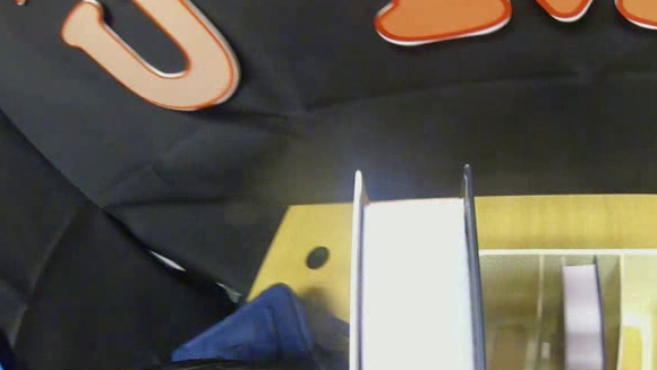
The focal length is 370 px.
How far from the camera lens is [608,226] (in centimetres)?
43.3

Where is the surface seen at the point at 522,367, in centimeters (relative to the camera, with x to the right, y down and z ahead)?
(24.2, 25.2, 36.8)

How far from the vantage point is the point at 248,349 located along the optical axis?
0.473 meters

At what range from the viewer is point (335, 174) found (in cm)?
61.0

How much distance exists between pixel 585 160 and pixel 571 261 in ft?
0.659

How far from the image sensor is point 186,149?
62.0 cm

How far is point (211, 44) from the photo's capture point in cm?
38.3

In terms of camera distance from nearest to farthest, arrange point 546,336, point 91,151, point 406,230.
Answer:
point 406,230 < point 546,336 < point 91,151

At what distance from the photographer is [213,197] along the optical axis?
75.7 centimetres

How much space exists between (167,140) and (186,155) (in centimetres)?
5.0

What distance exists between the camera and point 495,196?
0.559 m

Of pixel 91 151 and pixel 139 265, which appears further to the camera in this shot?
pixel 139 265

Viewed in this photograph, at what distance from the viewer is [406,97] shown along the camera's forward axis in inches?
16.14

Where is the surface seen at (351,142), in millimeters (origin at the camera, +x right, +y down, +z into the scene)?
(31, -68, 514)

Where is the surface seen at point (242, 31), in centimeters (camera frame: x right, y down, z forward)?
(-9.6, -19.0, 36.2)

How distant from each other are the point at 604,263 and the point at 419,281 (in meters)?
0.289

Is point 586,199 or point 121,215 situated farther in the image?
point 121,215

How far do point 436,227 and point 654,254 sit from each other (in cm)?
30.0

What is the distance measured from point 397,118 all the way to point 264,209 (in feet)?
1.440

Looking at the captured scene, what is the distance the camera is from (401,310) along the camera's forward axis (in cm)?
9.9

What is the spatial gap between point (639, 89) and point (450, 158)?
273 millimetres

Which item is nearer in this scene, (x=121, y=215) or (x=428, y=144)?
(x=428, y=144)

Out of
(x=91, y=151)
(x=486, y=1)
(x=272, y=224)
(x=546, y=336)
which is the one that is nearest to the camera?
(x=486, y=1)
